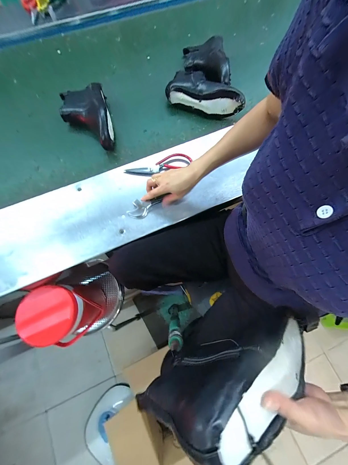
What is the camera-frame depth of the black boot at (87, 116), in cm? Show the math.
Opposite edges: (100, 84), (101, 145)
True size across the line of sight ~ 19.8 cm
Apparent size = sqrt((101 - 100)**2 + (145 - 84)**2) = 61 px
Focal length ~ 180 px
Distance from the camera = focal length * true size / apparent size = 180 * 19.8 / 61 = 58.4 cm
